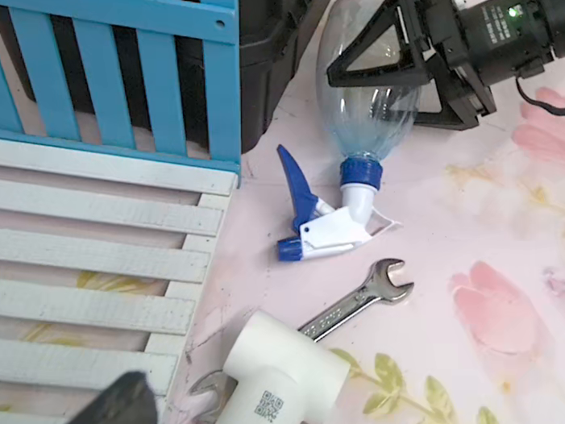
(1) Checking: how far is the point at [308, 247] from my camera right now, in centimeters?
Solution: Close to 39.1 cm.
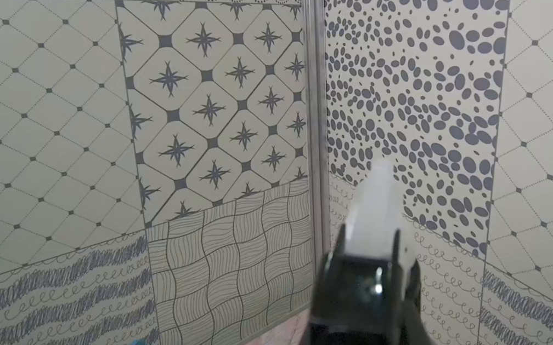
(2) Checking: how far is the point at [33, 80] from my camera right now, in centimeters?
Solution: Close to 55.0 cm.
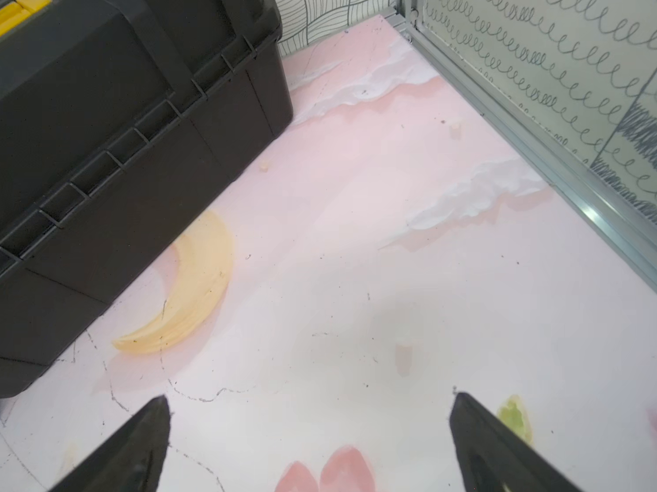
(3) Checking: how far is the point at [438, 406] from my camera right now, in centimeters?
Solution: Close to 19.7 cm.
